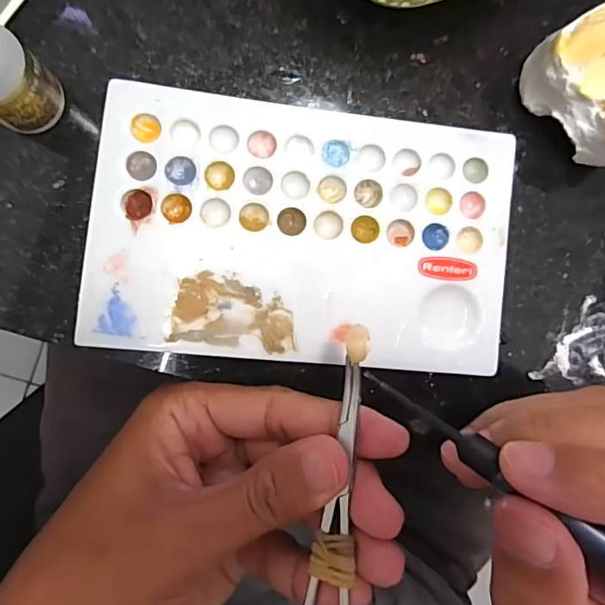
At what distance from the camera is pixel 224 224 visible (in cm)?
17.0

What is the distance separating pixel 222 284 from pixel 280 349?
0.031 m

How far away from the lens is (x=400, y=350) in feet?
0.582

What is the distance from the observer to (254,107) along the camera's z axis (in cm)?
16.7

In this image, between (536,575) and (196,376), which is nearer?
(536,575)

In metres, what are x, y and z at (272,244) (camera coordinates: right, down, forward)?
(-0.011, -0.022, 0.172)

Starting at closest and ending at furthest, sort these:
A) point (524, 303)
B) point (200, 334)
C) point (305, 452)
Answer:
point (305, 452) → point (200, 334) → point (524, 303)

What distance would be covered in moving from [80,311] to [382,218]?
0.113 meters

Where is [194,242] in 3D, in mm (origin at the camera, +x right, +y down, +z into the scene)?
(-38, -22, 168)

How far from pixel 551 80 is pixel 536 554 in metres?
0.152

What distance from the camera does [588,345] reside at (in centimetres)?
20.2

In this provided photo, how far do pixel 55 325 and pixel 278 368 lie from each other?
3.27 inches

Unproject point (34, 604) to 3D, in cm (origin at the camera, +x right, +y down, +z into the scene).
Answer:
(-7.5, 8.3, 14.5)

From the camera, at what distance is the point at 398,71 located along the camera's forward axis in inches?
7.15

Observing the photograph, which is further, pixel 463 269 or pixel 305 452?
pixel 463 269

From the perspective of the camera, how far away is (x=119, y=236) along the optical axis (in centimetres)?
16.5

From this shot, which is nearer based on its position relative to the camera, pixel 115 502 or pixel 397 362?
pixel 115 502

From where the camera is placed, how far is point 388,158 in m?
0.174

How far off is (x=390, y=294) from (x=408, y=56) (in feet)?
0.317

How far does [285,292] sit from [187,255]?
37mm

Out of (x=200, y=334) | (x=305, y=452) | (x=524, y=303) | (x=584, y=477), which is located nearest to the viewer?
(x=584, y=477)

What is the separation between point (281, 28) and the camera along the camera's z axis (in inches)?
6.87

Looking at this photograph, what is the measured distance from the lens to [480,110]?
18.7 cm
